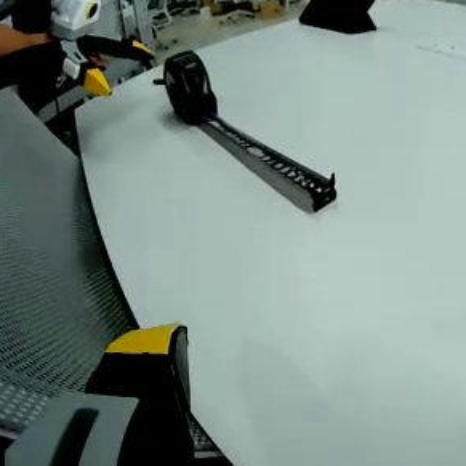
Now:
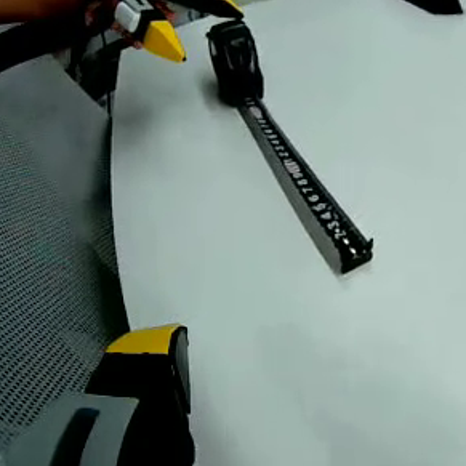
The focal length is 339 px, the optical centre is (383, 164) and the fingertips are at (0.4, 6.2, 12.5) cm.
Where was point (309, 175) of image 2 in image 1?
[271, 152]
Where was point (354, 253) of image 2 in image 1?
[321, 191]
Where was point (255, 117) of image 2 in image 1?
[214, 127]
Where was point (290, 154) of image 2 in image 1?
[251, 143]
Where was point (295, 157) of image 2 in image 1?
[256, 145]
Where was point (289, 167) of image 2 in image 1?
[252, 152]
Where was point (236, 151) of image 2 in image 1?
[203, 154]
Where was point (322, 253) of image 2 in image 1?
[295, 204]
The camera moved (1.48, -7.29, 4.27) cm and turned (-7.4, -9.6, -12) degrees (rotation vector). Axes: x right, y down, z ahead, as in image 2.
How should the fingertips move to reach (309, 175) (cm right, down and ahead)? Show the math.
Match in image 1: (271, 152)
Lens distortion: small
Without the rotation = (271, 152) rotated by (7.4, 9.6, 12) degrees = (339, 92)
Parallax in y = 92 − 175 = -83 px
Pixels from centre = 92 − 164 = -72 px
Depth = (focal length × move down − pixels from centre × move ahead) ÷ parallax = (339 × (-7.29) − (-72) × 4.27) ÷ (-83) = (-2471.31 − (-307.44)) ÷ (-83) = -2163.87 ÷ (-83) = 26.1 cm
Right of the camera = (x − centre x) × depth ÷ focal length = (309 − 383) × 26.1 ÷ 339 = -5.7 cm
Down from the camera = (y − centre y) × depth ÷ focal length = (175 − 164) × 26.1 ÷ 339 = 0.8 cm
Offset = (right, down, depth) − fingertips = (-5.7, 0.8, 26.1) − (0.4, 6.2, 12.5) = (-6.1, -5.4, 13.6) cm
Between the fingers? no
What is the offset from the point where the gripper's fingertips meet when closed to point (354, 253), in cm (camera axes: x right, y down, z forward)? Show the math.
Match in image 1: (321, 191)
Lens distortion: small
Without the rotation = (321, 191) rotated by (7.4, 9.6, 12) degrees = (379, 140)
Parallax in y = 140 − 253 = -113 px
Pixels from centre = 140 − 164 = -24 px
Depth = (focal length × move down − pixels from centre × move ahead) ÷ parallax = (339 × (-7.29) − (-24) × 4.27) ÷ (-113) = (-2471.31 − (-102.48)) ÷ (-113) = -2368.83 ÷ (-113) = 21.0 cm
Right of the camera = (x − centre x) × depth ÷ focal length = (354 − 383) × 21.0 ÷ 339 = -1.8 cm
Down from the camera = (y − centre y) × depth ÷ focal length = (253 − 164) × 21.0 ÷ 339 = 5.5 cm
Offset = (right, down, depth) − fingertips = (-1.8, 5.5, 21.0) − (0.4, 6.2, 12.5) = (-2.2, -0.7, 8.5) cm
Between the fingers? no
